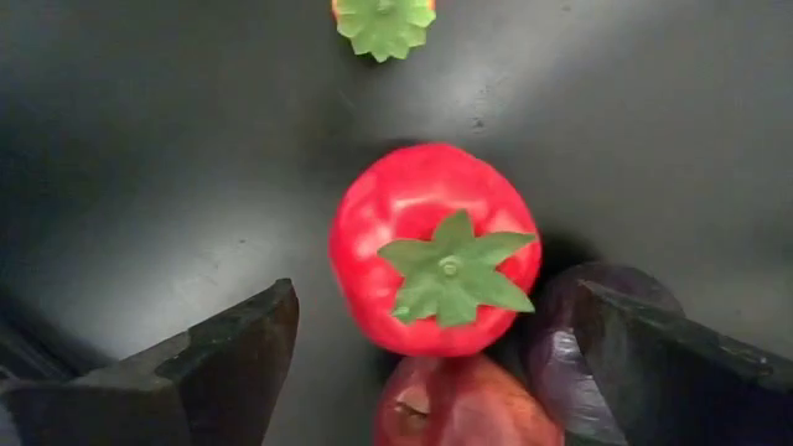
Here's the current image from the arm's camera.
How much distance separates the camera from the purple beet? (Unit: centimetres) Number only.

13.4

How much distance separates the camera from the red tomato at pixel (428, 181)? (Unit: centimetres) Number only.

11.4

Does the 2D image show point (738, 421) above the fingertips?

no

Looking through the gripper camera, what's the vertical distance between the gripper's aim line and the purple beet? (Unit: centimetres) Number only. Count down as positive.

3.6

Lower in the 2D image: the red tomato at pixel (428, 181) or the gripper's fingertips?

the gripper's fingertips

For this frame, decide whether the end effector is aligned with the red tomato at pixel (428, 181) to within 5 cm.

yes

